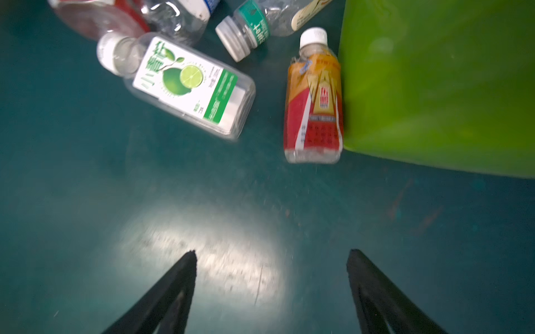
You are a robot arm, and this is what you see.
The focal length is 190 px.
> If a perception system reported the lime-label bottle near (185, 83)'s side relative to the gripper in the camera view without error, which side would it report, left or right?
Left
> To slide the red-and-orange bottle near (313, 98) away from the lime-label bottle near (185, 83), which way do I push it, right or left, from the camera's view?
Right
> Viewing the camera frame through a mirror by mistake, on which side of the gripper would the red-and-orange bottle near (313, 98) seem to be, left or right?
Left
